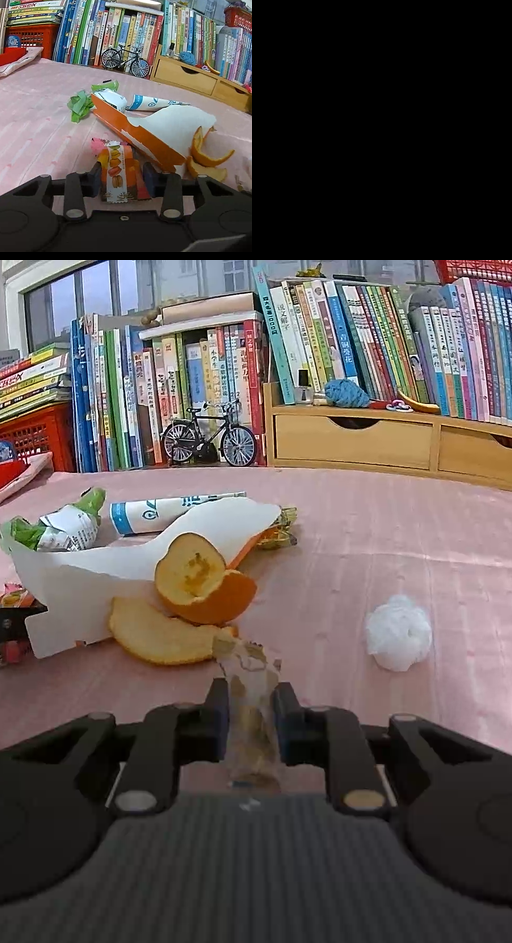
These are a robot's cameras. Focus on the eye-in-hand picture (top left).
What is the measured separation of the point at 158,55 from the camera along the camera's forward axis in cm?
53.3

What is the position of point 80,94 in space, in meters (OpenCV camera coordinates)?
(-0.060, -0.042, 0.212)

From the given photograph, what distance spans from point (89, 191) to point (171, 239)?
0.213 ft

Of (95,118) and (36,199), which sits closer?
(36,199)

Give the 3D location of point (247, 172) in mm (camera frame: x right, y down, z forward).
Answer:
(209, 80, 223)

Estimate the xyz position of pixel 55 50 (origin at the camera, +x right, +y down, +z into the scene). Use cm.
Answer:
(-25.7, -27.4, 52.4)

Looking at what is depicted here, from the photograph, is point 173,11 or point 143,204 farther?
point 173,11

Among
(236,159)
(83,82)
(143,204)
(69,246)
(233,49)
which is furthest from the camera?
(233,49)

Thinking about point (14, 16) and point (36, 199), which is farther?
point (14, 16)

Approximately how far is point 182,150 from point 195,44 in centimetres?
51.9

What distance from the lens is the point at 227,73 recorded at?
53.9 centimetres

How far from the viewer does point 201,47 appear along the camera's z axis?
55.3 cm

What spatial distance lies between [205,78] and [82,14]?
0.502 meters

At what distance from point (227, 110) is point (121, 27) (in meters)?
0.468

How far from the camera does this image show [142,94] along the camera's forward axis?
40.7cm

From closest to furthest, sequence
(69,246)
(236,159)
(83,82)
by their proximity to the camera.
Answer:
1. (69,246)
2. (236,159)
3. (83,82)

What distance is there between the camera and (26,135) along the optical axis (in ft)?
0.618

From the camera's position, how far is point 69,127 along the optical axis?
22.7 centimetres

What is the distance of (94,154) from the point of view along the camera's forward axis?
19.2 centimetres

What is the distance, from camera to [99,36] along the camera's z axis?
1.729 feet

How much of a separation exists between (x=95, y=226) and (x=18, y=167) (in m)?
0.141

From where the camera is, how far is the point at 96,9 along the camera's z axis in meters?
0.470

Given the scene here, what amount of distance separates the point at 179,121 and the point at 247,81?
1.853 ft
